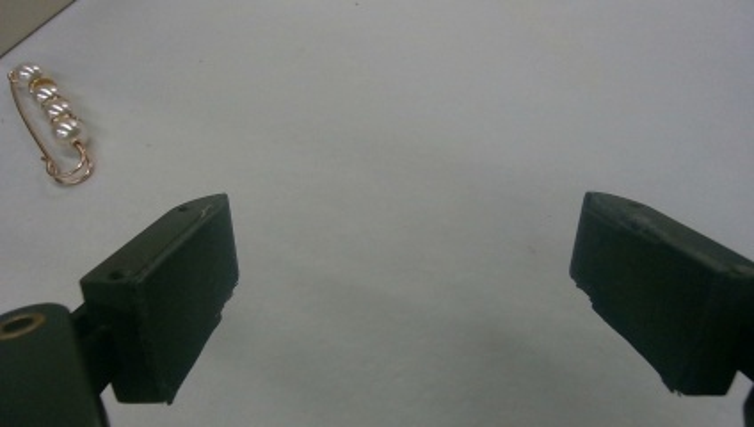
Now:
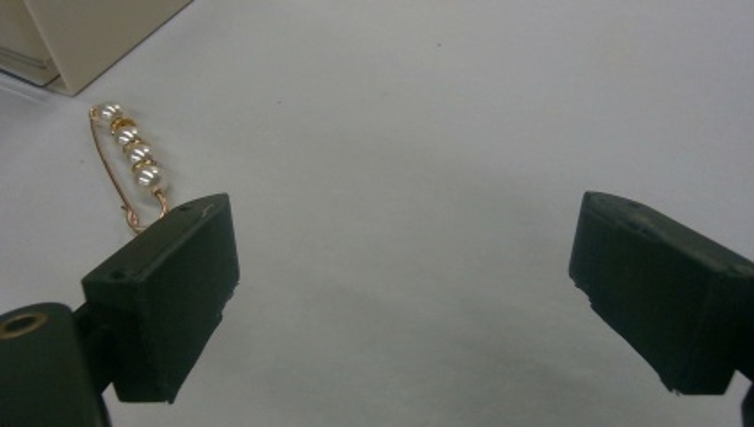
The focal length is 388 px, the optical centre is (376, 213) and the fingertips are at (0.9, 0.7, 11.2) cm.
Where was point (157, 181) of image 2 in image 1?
[75, 133]
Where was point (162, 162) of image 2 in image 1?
[82, 118]
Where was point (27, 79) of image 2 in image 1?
out of view
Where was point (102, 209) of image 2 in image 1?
[23, 162]
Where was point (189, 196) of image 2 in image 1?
[111, 151]
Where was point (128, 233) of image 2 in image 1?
[49, 183]
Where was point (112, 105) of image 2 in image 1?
[31, 66]
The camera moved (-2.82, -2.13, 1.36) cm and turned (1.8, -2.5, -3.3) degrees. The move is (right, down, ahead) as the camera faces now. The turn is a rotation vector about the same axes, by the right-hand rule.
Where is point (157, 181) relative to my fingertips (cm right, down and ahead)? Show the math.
Match in image 1: (75, 133)
Lens distortion: small
Without the rotation = (75, 133) rotated by (-1.8, 2.5, 3.3) degrees = (108, 132)
Shift in x = 108 - 157 = -49 px
Pixels from centre = 108 - 376 = -268 px
Depth = (focal length * move right - pixels from centre * move ahead) / shift = (388 * (-2.82) - (-268) * 1.36) / (-49) = (-1094.16 - (-364.48)) / (-49) = -729.68 / (-49) = 14.9 cm
Right of the camera = (x - centre x) * depth / focal length = (157 - 376) * 14.9 / 388 = -8.4 cm
Down from the camera = (y - centre y) * depth / focal length = (181 - 213) * 14.9 / 388 = -1.2 cm
From the fingertips = (right, down, depth) - fingertips = (-8.4, -1.2, 14.9) - (0.9, 0.7, 11.2) = (-9.3, -1.9, 3.7) cm
Between the fingers? no
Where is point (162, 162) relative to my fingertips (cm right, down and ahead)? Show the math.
Match in image 1: (82, 118)
Lens distortion: small
Without the rotation = (82, 118) rotated by (-1.8, 2.5, 3.3) degrees = (115, 118)
Shift in x = 115 - 162 = -47 px
Pixels from centre = 115 - 376 = -261 px
Depth = (focal length * move right - pixels from centre * move ahead) / shift = (388 * (-2.82) - (-261) * 1.36) / (-47) = (-1094.16 - (-354.96)) / (-47) = -739.2 / (-47) = 15.7 cm
Right of the camera = (x - centre x) * depth / focal length = (162 - 376) * 15.7 / 388 = -8.7 cm
Down from the camera = (y - centre y) * depth / focal length = (162 - 213) * 15.7 / 388 = -2.1 cm
From the fingertips = (right, down, depth) - fingertips = (-8.7, -2.1, 15.7) - (0.9, 0.7, 11.2) = (-9.6, -2.8, 4.5) cm
Between the fingers? no
